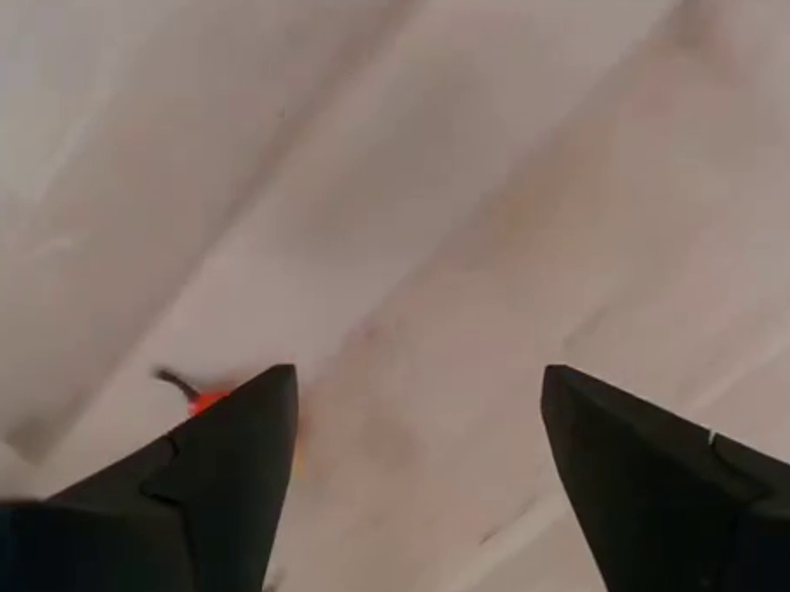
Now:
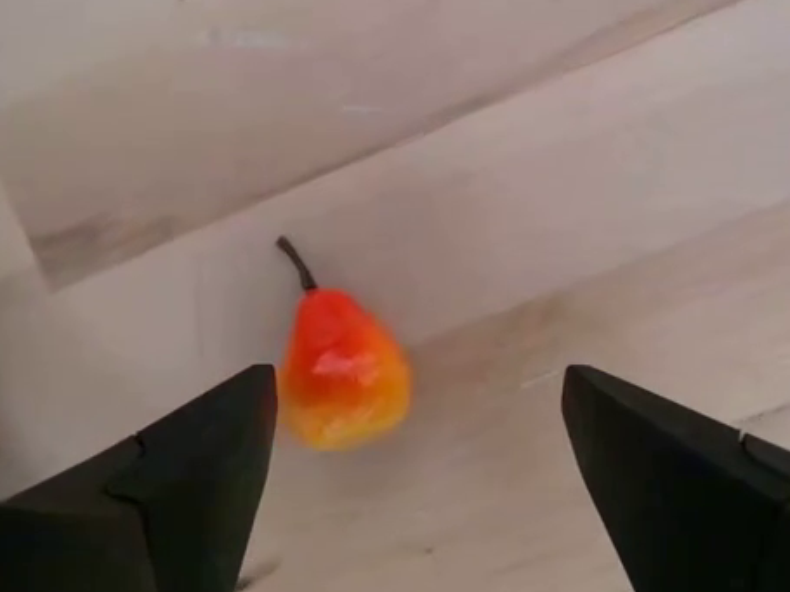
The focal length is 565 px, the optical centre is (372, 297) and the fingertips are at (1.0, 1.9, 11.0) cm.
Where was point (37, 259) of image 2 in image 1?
[14, 449]
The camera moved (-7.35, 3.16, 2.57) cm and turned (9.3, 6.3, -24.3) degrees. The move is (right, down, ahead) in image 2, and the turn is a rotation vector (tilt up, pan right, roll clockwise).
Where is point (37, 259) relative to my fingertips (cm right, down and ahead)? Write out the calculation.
In image 1: (14, 449)
Lens distortion: small
Corrected for the turn = (14, 449) rotated by (-9.3, -6.3, 24.3) degrees = (-151, 368)
Shift in x = -151 - 37 = -188 px
Pixels from centre = -151 - 372 = -523 px
Depth = (focal length * move right - pixels from centre * move ahead) / shift = (565 * (-7.35) - (-523) * 2.57) / (-188) = (-4152.75 - (-1344.11)) / (-188) = -2808.64 / (-188) = 14.9 cm
Right of the camera = (x - centre x) * depth / focal length = (37 - 372) * 14.9 / 565 = -8.8 cm
Down from the camera = (y - centre y) * depth / focal length = (259 - 297) * 14.9 / 565 = -1.0 cm
Offset = (right, down, depth) - fingertips = (-8.8, -1.0, 14.9) - (1.0, 1.9, 11.0) = (-9.8, -2.9, 3.9) cm
Between the fingers? no
